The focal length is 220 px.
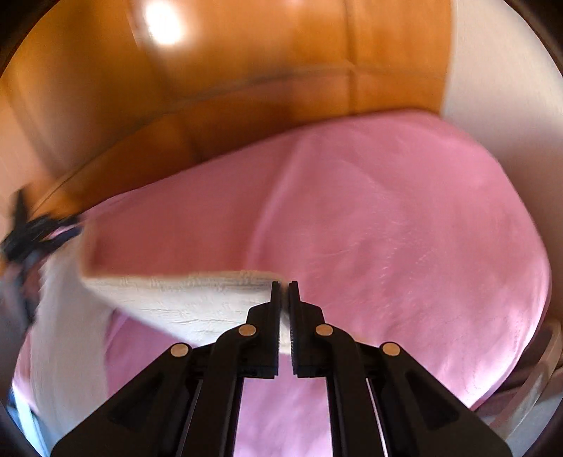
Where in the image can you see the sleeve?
(183,299)

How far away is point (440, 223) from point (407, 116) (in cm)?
32.3

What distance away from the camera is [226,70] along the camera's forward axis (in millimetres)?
329

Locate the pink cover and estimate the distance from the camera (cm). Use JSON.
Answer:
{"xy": [405, 246], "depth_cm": 24.1}

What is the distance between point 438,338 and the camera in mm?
172

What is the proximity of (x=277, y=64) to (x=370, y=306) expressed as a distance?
0.458 meters

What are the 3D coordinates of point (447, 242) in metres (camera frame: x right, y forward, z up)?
(0.226, 0.231, -0.011)

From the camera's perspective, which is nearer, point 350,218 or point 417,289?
point 417,289

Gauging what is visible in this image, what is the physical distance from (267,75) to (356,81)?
0.716 feet

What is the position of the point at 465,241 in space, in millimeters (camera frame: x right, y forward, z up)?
(262, 226, -10)

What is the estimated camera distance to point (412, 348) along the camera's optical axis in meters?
0.174

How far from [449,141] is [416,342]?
439 mm

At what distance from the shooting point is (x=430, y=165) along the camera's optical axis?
310 mm

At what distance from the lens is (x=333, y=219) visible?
0.278 meters

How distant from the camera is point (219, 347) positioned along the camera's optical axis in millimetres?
62

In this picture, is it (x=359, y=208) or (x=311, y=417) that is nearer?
(x=311, y=417)

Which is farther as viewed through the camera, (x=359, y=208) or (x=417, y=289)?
(x=359, y=208)

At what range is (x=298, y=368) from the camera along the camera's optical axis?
63 millimetres

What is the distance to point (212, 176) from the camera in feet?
1.181
